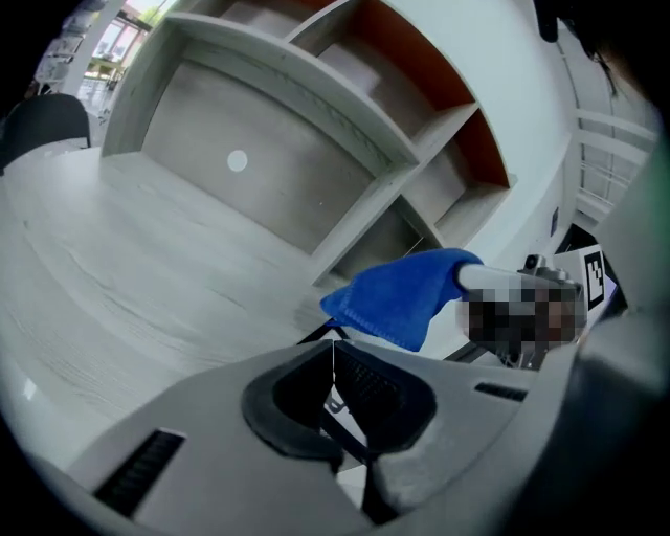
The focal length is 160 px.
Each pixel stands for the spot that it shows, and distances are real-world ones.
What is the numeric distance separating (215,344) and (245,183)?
1.173 feet

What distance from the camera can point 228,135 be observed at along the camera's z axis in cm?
25.9

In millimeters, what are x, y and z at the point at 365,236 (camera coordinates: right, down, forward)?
(89, -89, 453)

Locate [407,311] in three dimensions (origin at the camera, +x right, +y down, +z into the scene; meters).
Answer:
(0.061, 0.038, 0.125)

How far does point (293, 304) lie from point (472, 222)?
0.50m

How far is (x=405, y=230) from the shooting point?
459 millimetres

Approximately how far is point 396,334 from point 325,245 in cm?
31.9

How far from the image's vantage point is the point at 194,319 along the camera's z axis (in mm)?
135

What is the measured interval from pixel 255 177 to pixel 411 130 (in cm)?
40.3

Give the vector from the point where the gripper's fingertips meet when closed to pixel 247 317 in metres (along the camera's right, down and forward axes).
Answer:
(-0.124, 0.015, 0.078)

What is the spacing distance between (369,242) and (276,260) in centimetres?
27.2

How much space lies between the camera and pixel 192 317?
135 millimetres

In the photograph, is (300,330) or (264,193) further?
(264,193)

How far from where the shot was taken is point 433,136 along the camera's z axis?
0.771 feet

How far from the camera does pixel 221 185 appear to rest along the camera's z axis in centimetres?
31.7

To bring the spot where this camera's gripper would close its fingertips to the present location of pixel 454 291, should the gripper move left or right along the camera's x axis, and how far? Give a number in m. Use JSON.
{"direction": "right", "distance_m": 0.110}

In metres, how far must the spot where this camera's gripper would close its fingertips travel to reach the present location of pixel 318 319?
0.18

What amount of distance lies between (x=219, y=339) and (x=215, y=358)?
22 mm

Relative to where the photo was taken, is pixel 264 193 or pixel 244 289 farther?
pixel 264 193

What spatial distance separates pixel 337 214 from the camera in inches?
15.93

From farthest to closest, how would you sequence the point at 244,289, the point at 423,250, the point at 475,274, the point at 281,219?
1. the point at 423,250
2. the point at 281,219
3. the point at 244,289
4. the point at 475,274

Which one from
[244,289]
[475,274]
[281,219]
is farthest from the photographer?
[281,219]

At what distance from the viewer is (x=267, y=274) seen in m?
0.28

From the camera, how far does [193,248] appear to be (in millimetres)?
195

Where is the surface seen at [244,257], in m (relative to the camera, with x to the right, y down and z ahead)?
(-0.167, -0.017, 0.267)

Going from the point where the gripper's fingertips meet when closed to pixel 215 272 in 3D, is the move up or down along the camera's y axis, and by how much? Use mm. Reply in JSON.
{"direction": "up", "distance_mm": 44}

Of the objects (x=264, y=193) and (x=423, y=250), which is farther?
(x=423, y=250)
